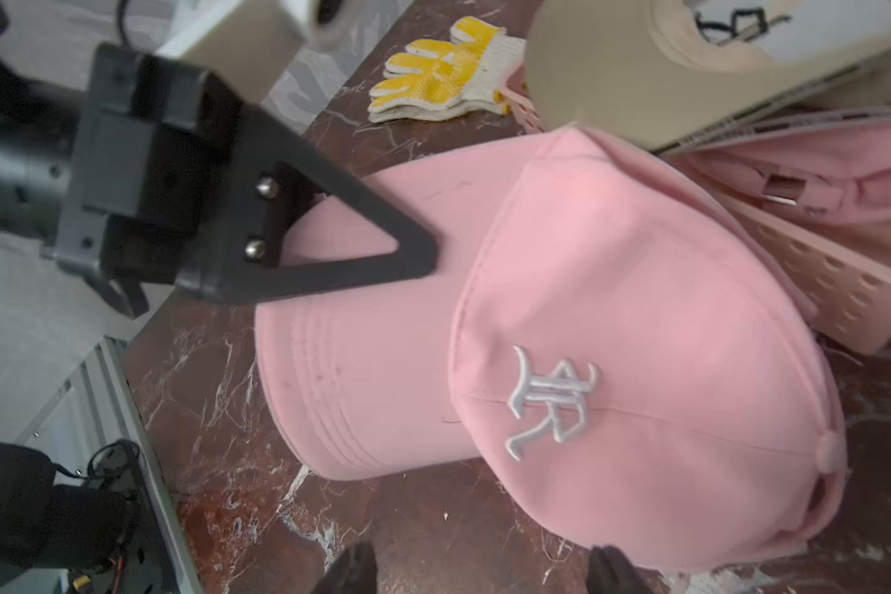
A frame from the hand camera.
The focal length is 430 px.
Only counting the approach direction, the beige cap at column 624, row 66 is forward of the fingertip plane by 22 centimeters.
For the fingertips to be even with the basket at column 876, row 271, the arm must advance 10 centimeters.
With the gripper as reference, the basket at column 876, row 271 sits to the right.
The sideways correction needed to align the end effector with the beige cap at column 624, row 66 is 8 centimeters to the right.
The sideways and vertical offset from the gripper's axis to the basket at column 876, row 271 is 16 centimeters to the right and 3 centimeters up.
